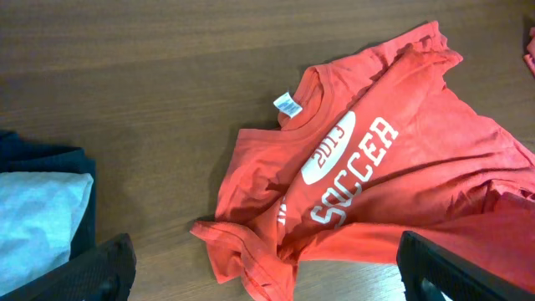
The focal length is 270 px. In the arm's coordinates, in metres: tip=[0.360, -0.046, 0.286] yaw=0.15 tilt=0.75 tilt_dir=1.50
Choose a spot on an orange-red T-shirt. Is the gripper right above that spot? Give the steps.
Orange-red T-shirt: pixel (387, 162)
Going straight down, the gripper lands at: (225, 230)
Error right in the image ≈ 0.264 m
Error up in the image ≈ 0.110 m
Image right, in the arm's axes = (cos(yaw), sin(yaw)) = (cos(0.15), sin(0.15)) = (0.989, 0.149)
Image up, in the arm's axes = (-sin(yaw), cos(yaw)) = (-0.149, 0.989)
Move = error right × image right + error up × image up = 0.264 × (0.989, 0.149) + 0.110 × (-0.149, 0.989) = (0.245, 0.148) m
Target = tip + move = (0.360, -0.046) + (0.245, 0.148) = (0.605, 0.102) m
Length of the move = √(0.245² + 0.148²) = 0.286 m
Lined up (within 0.02 m)? 0.286 ≥ 0.02, so no
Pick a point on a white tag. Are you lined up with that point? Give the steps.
White tag: pixel (285, 104)
Going straight down, the gripper lands at: (225, 230)
Error right in the image ≈ 0.083 m
Error up in the image ≈ 0.189 m
Image right, in the arm's axes = (cos(yaw), sin(yaw)) = (cos(0.15), sin(0.15)) = (0.989, 0.149)
Image up, in the arm's axes = (-sin(yaw), cos(yaw)) = (-0.149, 0.989)
Move = error right × image right + error up × image up = 0.083 × (0.989, 0.149) + 0.189 × (-0.149, 0.989) = (0.054, 0.199) m
Target = tip + move = (0.360, -0.046) + (0.054, 0.199) = (0.414, 0.153) m
Length of the move = √(0.054² + 0.199²) = 0.206 m
Lined up (within 0.02 m)? 0.206 ≥ 0.02, so no
